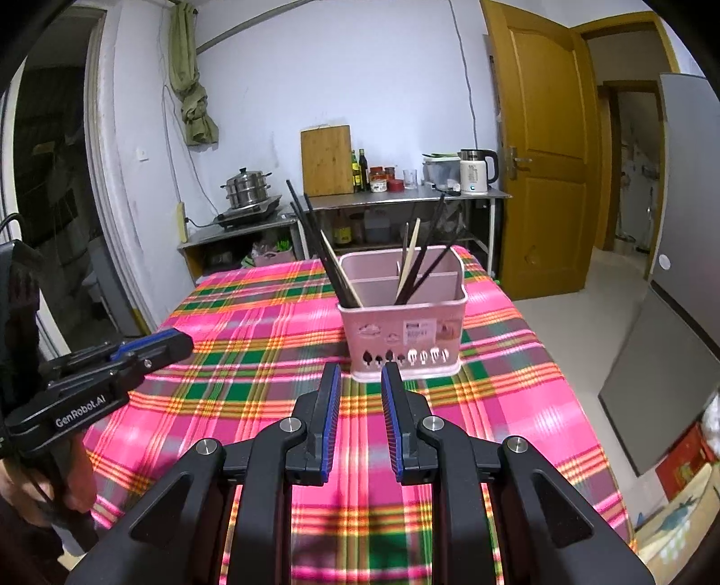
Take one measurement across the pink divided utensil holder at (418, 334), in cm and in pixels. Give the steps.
True size ≈ 13.9 cm
Edges: (342, 318), (464, 310)
Size in the image = √((464 - 342)² + (318 - 310)²) = 122 px
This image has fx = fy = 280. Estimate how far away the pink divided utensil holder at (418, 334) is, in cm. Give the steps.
Depth = focal length × true size / size in the image = 280 × 13.9 / 122 = 31.9 cm
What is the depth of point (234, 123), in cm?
142.0
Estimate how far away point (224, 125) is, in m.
1.421
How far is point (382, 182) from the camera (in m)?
1.528
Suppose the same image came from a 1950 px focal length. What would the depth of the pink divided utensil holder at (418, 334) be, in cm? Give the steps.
Depth = focal length × true size / size in the image = 1950 × 13.9 / 122 = 222.2 cm
